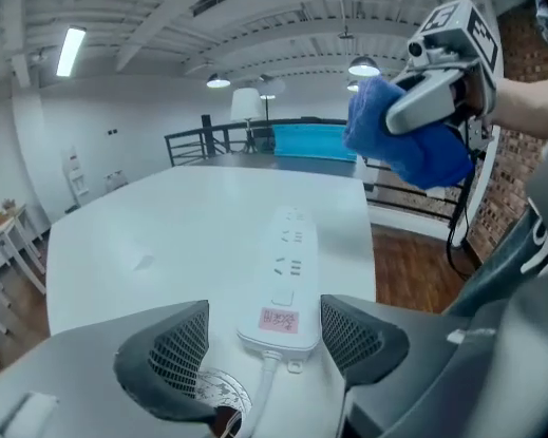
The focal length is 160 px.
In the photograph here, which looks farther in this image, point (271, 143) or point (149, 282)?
point (271, 143)

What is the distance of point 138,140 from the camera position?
250.0 centimetres

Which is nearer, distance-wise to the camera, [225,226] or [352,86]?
[225,226]

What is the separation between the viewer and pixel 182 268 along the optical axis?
0.165 m

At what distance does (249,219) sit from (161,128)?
412.5 centimetres

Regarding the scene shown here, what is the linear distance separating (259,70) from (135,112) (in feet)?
10.915

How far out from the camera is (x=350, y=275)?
156 millimetres

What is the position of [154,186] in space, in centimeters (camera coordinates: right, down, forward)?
(-40.2, -11.1, 44.8)

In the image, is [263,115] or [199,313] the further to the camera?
[263,115]

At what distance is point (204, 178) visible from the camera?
47.5 centimetres

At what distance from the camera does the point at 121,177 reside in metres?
2.373

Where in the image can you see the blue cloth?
(403,140)

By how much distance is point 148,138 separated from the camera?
8.710 ft

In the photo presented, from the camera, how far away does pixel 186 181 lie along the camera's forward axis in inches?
18.27

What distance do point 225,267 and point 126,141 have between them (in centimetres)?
398.9

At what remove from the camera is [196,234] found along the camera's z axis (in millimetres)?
222

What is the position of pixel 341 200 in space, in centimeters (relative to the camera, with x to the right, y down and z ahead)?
(13.7, -3.8, 31.3)

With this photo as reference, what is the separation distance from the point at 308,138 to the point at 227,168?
0.399 m
